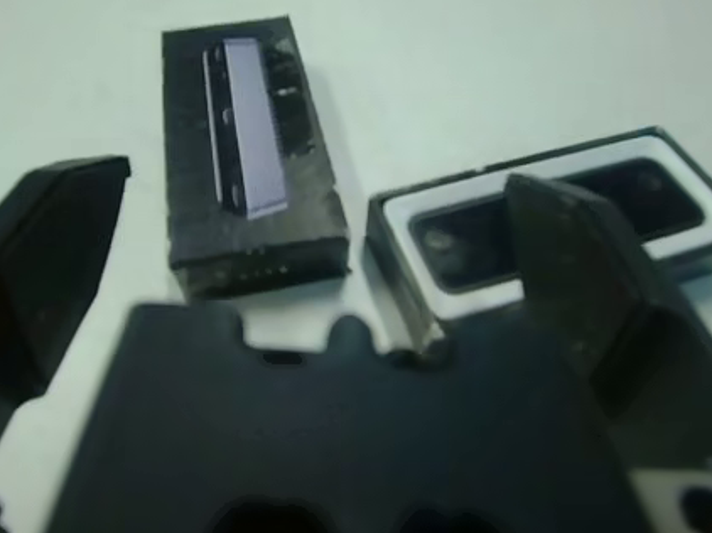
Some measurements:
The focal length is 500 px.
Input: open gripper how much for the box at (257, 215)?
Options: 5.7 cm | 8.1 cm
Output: 5.7 cm
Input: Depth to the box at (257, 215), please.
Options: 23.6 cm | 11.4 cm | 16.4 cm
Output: 16.4 cm
